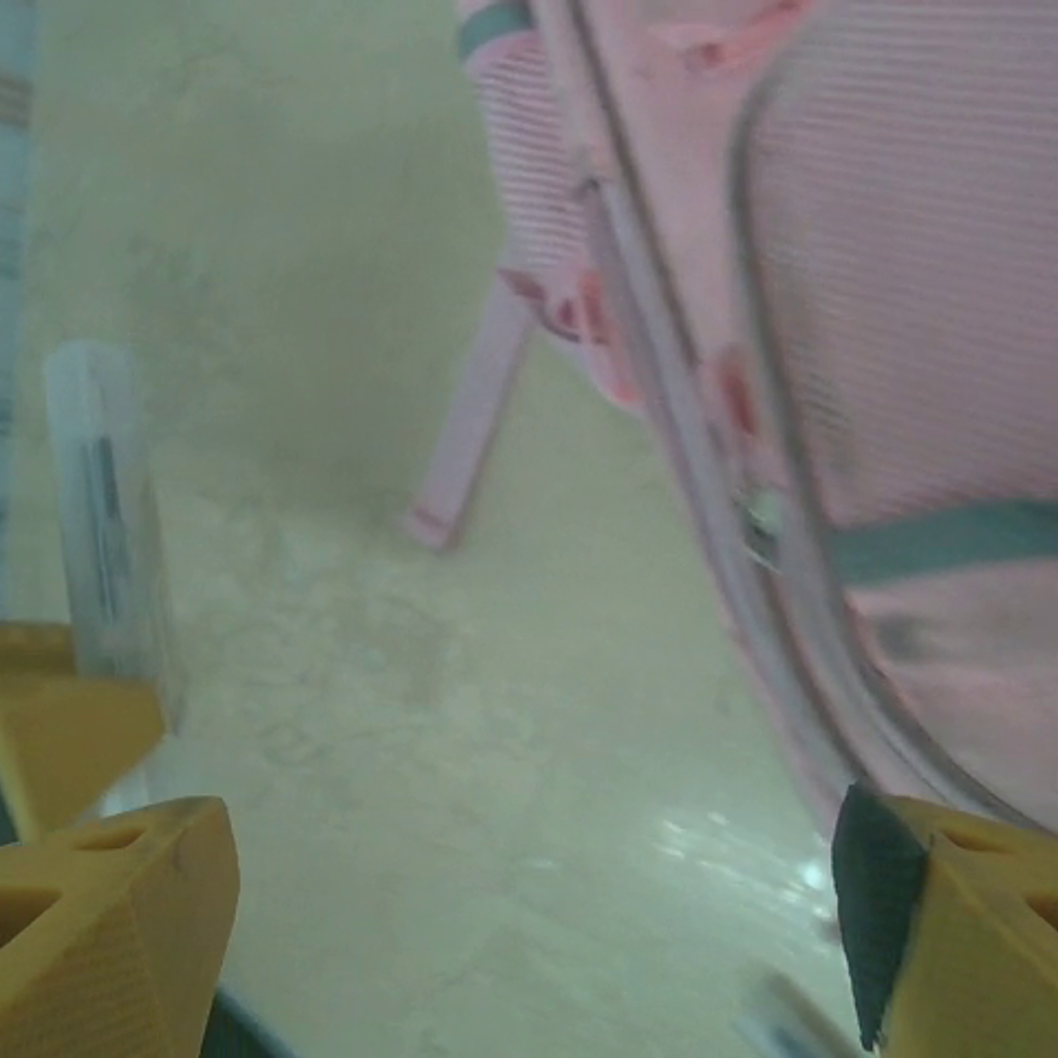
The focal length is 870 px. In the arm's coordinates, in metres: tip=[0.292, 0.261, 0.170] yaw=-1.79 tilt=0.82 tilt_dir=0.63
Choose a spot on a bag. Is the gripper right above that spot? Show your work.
Bag: at (1003, 309)
Going straight down, the gripper lands at: (941, 680)
Error right in the picture ≈ 0.035 m
Error up in the picture ≈ 0.064 m
Picture right, in the arm's axes = (cos(yaw), sin(yaw)) = (cos(-1.79), sin(-1.79)) = (-0.217, -0.976)
Picture up, in the arm's axes = (-sin(yaw), cos(yaw)) = (0.976, -0.217)
Move = error right × picture right + error up × picture up = 0.035 × (-0.217, -0.976) + 0.064 × (0.976, -0.217) = (0.055, -0.048) m
New position = tip + move = (0.292, 0.261) + (0.055, -0.048) = (0.347, 0.213) m
Length of the move = √(0.055² + (-0.048)²) = 0.073 m
Lined up (within 0.02 m)? 0.073 ≥ 0.02, so no
